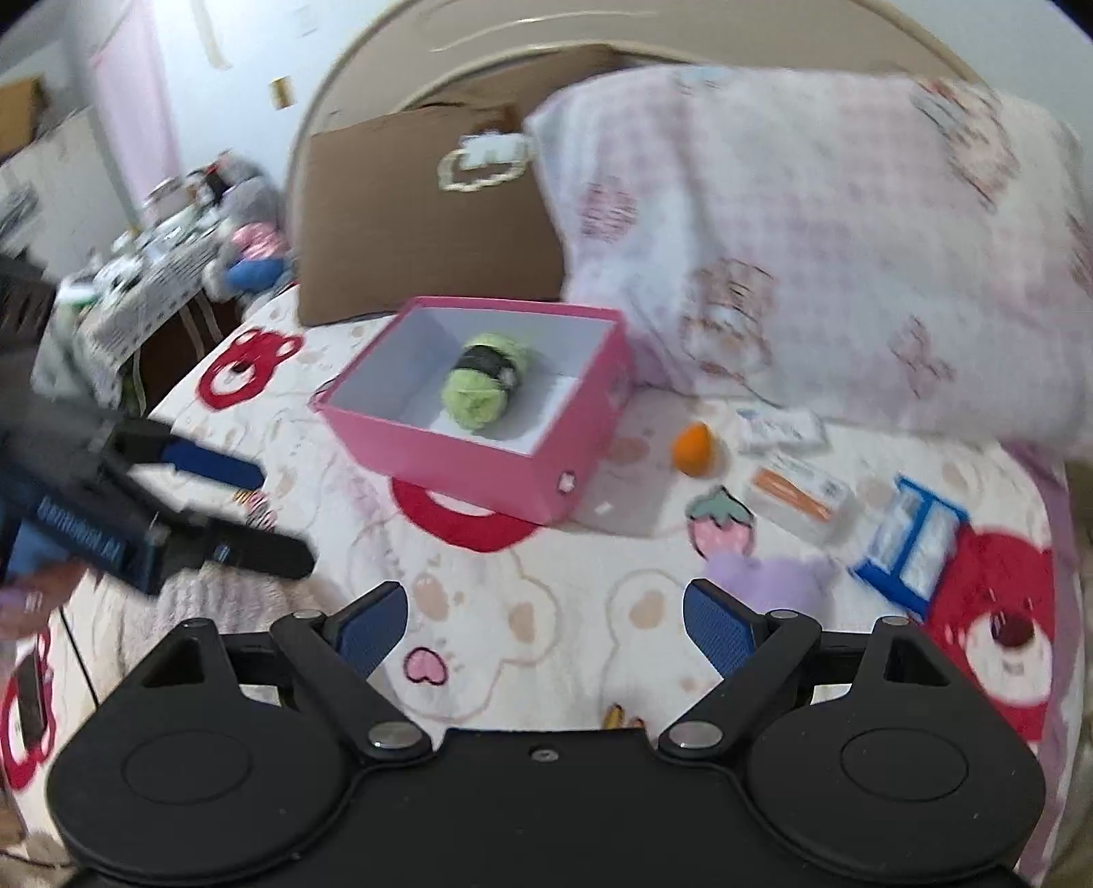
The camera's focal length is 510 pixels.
> I'm curious how wide the orange egg-shaped sponge is. Answer in millimetres.
43
> Which sits in front relative to the camera, the green yarn ball or the pink box?
pink box
> what is distance of the orange egg-shaped sponge to the camera
Answer in millimetres.
463
